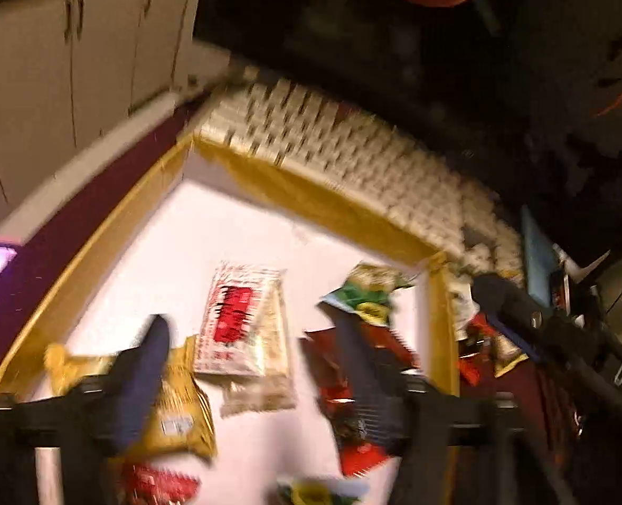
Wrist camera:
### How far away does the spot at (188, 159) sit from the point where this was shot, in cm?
22.8 cm.

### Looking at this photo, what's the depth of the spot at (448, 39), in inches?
9.9 in.

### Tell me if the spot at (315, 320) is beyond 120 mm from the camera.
Yes.

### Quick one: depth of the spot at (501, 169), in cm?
35.2 cm.

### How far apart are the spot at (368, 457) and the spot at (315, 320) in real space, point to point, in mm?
98 mm.

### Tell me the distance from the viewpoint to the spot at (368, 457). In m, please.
0.164 m.

